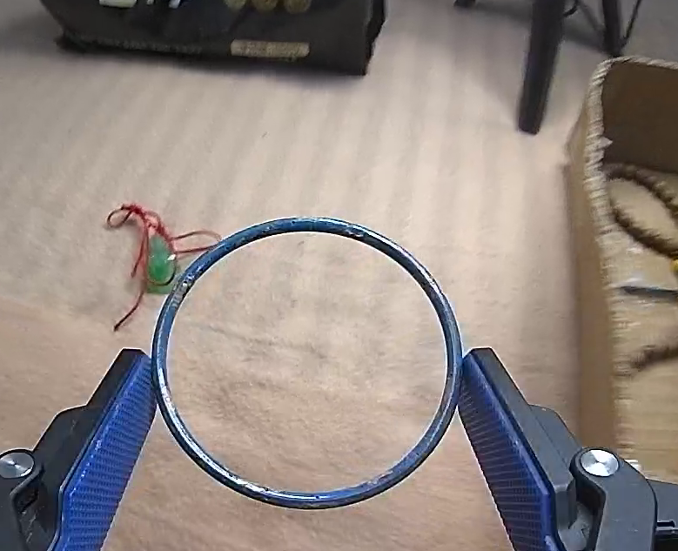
- sensor-to-spot at pixel 488,446 distance: 0.097 metres
- d(the spot at pixel 488,446, the spot at pixel 359,390): 0.108 metres
- the spot at pixel 188,90 depth: 0.298 metres
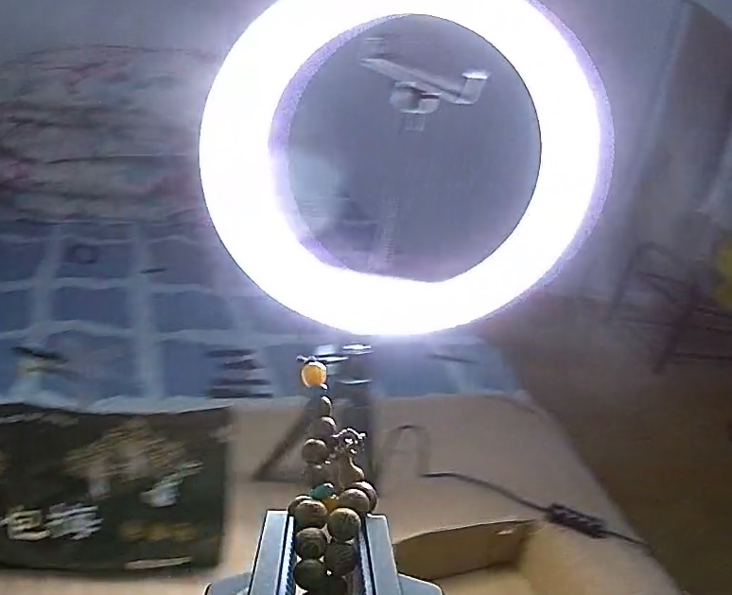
- sensor-to-spot at pixel 409,186 distance: 0.383 metres
- d(the spot at pixel 698,341, the spot at pixel 688,126): 0.913 metres
- the spot at pixel 583,572 depth: 0.444 metres
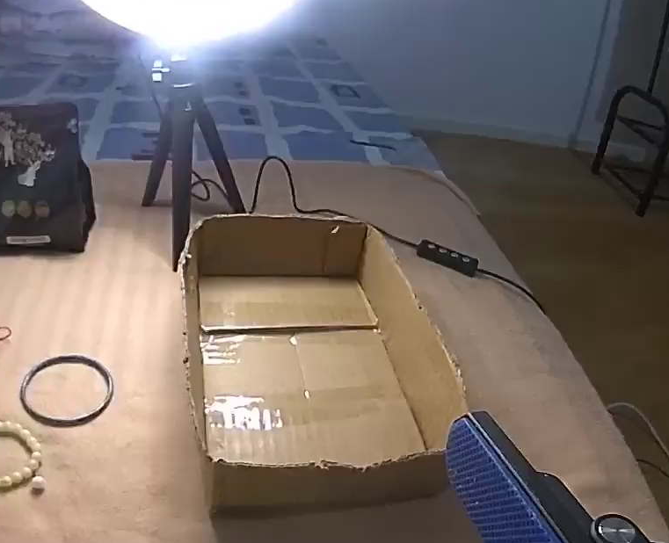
- sensor-to-spot at pixel 634,274 distance: 1.353 metres
- d(the spot at pixel 518,169, the spot at pixel 469,132): 0.294 metres
- the spot at pixel 257,442 depth: 0.352 metres
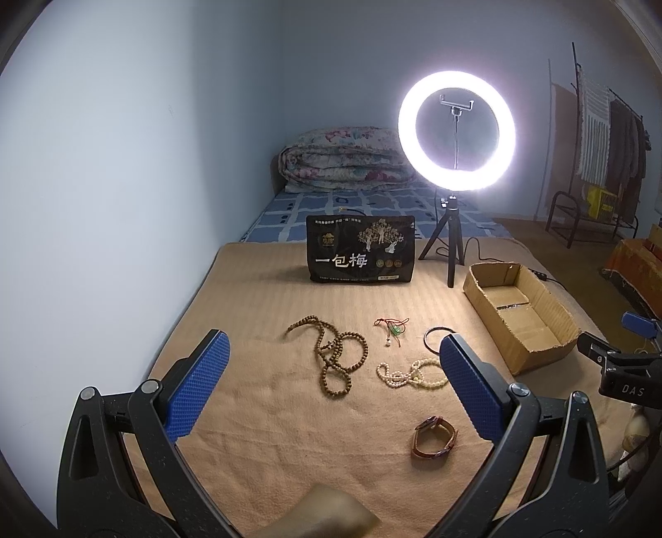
- sensor-to-spot at pixel 259,163 distance: 1.018 metres
- d(the spot at pixel 388,338, the spot at pixel 427,388): 0.116 metres
- the spot at pixel 427,388 depth: 0.328 metres
